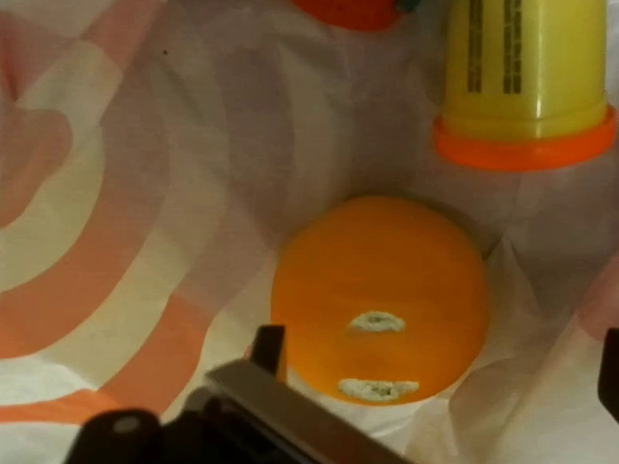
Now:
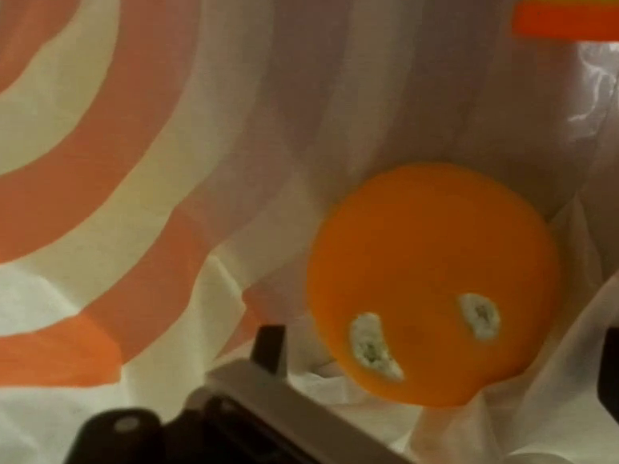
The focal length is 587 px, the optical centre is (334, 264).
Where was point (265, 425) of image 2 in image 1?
on the gripper
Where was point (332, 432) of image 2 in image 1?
on the gripper
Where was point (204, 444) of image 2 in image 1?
on the gripper
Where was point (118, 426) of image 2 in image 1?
on the gripper
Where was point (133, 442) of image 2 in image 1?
on the gripper
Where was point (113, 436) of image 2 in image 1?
on the gripper
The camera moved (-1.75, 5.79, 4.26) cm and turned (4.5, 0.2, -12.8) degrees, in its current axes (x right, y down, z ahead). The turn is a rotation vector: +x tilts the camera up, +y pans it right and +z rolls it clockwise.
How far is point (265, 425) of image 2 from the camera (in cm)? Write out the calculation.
Match in image 1: it moves with the camera, so can't triangulate
Depth by eye ≈ 10.3 cm
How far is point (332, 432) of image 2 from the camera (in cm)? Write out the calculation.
Match in image 1: it moves with the camera, so can't triangulate
Depth by eye ≈ 9.6 cm
